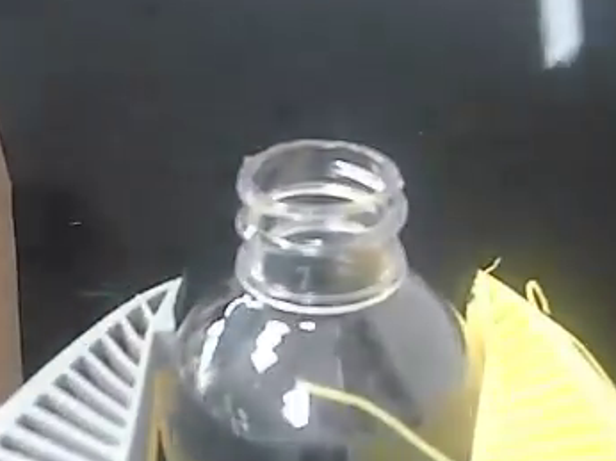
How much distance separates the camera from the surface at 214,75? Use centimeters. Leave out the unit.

41

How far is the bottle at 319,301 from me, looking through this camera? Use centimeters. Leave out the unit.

10

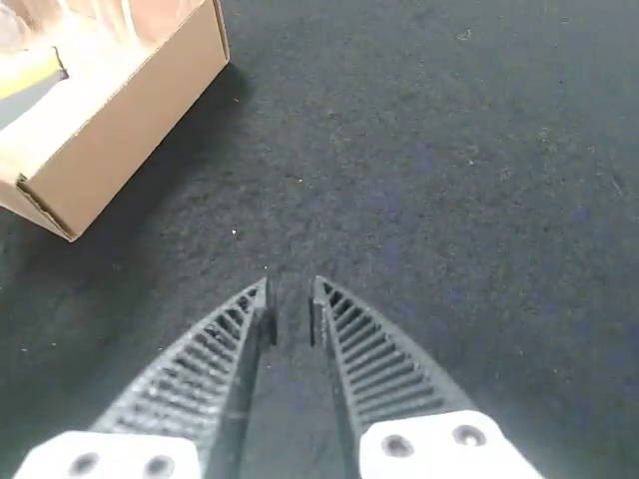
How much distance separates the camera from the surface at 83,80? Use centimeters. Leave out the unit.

28

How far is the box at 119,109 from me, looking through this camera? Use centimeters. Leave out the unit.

22

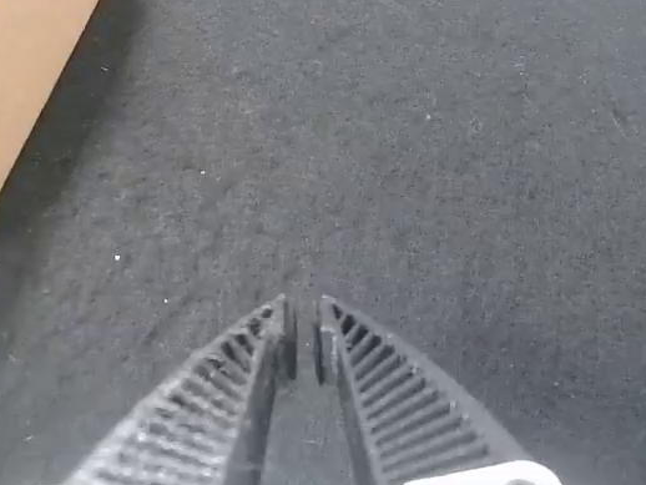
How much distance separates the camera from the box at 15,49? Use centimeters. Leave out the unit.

22

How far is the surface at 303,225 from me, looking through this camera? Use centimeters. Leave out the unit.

21

